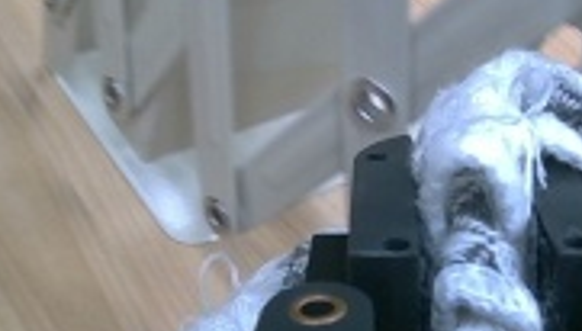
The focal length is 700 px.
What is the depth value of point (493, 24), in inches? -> It's 4 in away.
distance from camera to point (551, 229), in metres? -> 0.07 m.
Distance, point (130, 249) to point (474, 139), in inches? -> Straight line: 6 in.
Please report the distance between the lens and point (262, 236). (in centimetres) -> Point (262, 236) sits about 22 cm away.
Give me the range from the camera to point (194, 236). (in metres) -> 0.21 m.
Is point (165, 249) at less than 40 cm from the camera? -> Yes
